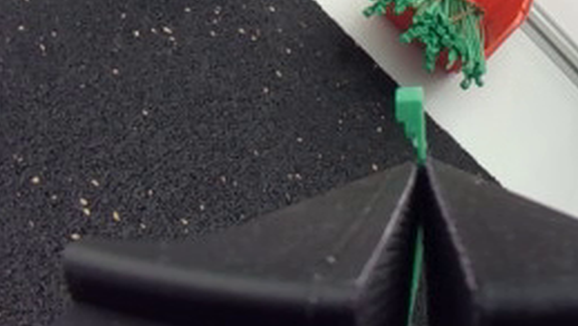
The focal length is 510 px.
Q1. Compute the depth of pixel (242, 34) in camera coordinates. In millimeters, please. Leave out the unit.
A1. 440

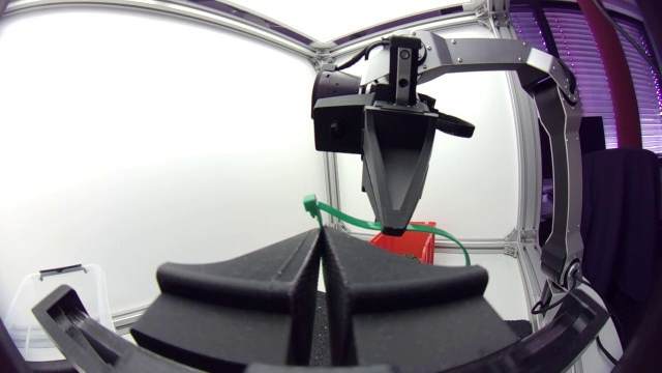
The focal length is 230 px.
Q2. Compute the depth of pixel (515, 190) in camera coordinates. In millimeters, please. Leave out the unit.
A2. 547

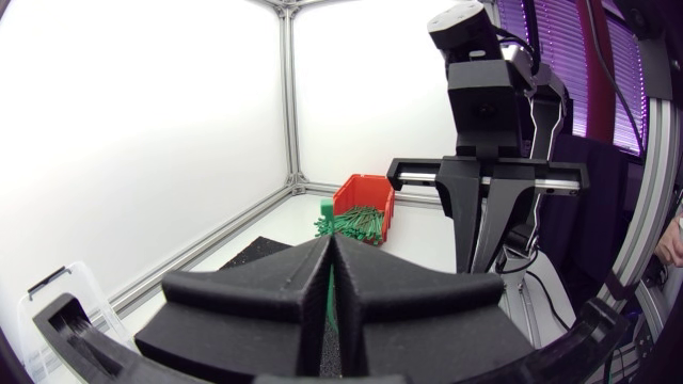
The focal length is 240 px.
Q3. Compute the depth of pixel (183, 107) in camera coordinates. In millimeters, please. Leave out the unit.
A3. 504

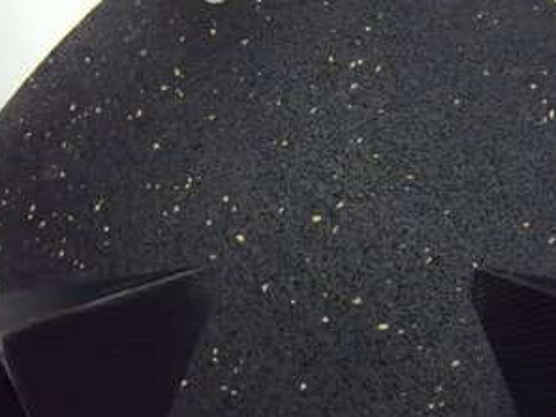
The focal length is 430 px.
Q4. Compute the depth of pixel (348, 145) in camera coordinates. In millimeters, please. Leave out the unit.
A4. 318

